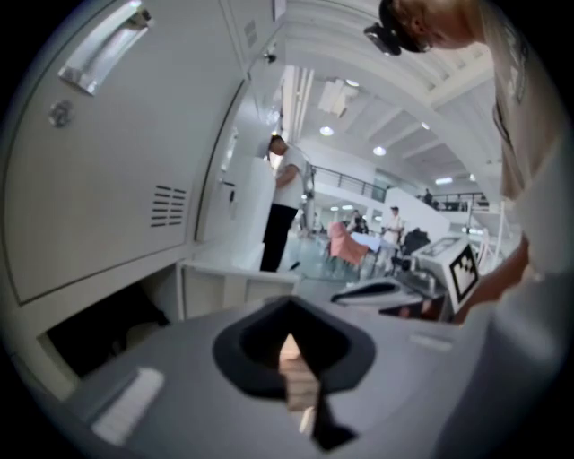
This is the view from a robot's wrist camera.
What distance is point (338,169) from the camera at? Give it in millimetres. roughly 5489 millimetres
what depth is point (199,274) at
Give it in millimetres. roughly 245 millimetres
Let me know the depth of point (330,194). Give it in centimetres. roughly 574.8 centimetres
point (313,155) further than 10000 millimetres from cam no
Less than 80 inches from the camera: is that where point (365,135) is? no
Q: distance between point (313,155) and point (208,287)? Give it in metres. roughly 6.208 metres
